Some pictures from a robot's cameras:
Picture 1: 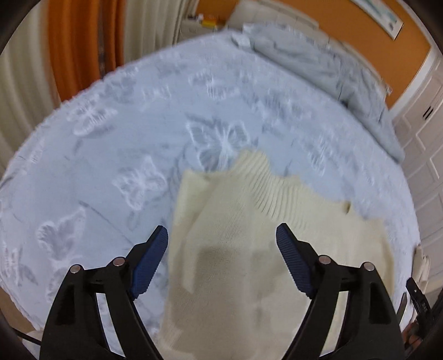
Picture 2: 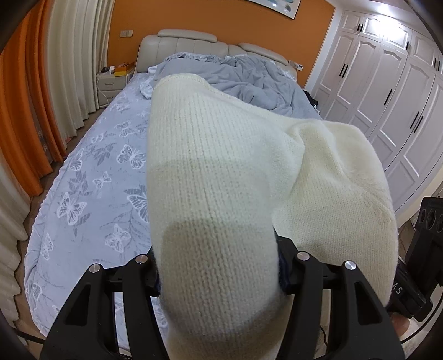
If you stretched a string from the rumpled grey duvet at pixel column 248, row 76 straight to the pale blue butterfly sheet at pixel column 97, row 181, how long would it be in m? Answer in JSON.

{"value_m": 1.436}

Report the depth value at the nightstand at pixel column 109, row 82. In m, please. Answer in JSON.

{"value_m": 1.271}

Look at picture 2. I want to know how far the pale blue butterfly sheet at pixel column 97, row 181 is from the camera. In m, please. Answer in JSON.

{"value_m": 0.434}

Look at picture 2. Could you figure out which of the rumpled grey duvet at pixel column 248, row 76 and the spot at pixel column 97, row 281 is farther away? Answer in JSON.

{"value": "rumpled grey duvet at pixel column 248, row 76"}

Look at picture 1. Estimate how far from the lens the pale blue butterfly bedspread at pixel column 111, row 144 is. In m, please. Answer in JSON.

{"value_m": 0.212}

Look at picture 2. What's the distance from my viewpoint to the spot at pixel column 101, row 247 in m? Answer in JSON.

{"value_m": 0.316}

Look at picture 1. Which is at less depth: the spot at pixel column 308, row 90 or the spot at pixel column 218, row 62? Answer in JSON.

{"value": "spot at pixel column 218, row 62"}

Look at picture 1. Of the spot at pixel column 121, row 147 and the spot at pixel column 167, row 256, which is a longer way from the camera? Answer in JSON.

{"value": "spot at pixel column 121, row 147"}

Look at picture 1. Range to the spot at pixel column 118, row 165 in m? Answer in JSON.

{"value_m": 0.201}

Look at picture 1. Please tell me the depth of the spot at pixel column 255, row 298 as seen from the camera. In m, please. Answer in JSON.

{"value_m": 0.156}

